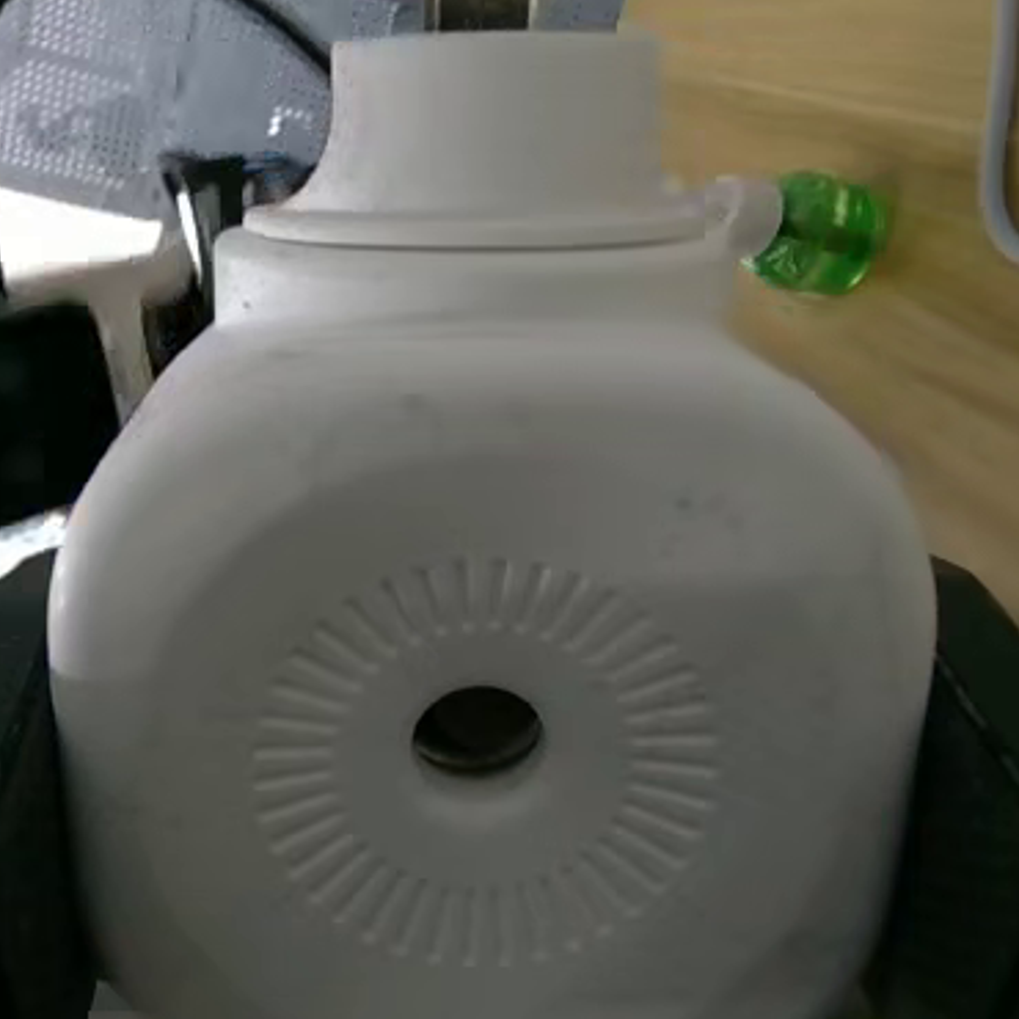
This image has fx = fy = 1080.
Q: check: width of the green liquid bottle < 2.1 cm?
A: Nope.
Q: What's the depth of the green liquid bottle in this frame?
A: Approximately 41.0 cm.
